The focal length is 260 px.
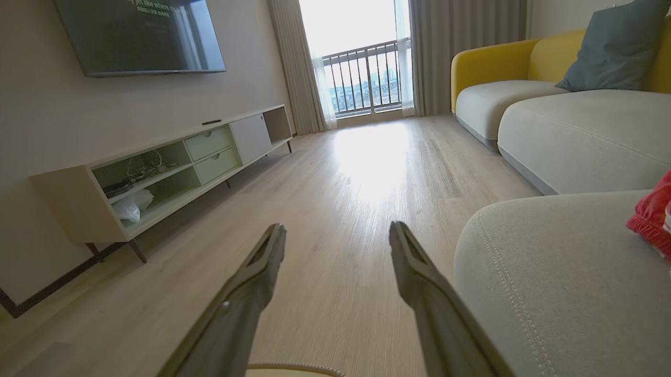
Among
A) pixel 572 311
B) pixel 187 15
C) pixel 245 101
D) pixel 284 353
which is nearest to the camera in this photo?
pixel 572 311

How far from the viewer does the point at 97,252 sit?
4.259ft

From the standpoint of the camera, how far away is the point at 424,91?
3201mm

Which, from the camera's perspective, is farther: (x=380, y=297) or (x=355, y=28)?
(x=355, y=28)

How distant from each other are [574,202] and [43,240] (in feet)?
6.070

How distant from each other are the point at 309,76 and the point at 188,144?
89.79 inches

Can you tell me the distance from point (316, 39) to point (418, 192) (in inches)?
110.71

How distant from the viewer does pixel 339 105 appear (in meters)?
3.609

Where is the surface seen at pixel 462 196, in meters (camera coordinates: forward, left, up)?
(1.221, -0.599, -0.036)

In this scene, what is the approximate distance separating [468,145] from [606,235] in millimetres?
1708

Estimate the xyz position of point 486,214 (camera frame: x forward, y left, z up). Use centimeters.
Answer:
(46.1, -27.1, -4.7)

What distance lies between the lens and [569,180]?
0.821m

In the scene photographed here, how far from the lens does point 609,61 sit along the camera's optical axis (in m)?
1.127

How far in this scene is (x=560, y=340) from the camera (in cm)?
23.8

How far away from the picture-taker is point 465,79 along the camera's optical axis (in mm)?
2388

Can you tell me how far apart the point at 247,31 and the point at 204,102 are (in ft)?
3.739

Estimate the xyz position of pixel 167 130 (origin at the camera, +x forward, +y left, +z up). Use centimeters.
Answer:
(173.0, 111.8, 38.9)

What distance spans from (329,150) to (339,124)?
1.175 metres

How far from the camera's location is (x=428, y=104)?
10.679 feet

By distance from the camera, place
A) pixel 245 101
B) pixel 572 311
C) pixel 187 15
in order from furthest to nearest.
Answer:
1. pixel 245 101
2. pixel 187 15
3. pixel 572 311

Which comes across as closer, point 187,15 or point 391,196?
point 391,196

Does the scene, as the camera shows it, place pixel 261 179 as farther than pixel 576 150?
Yes

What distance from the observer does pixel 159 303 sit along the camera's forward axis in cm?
93.5
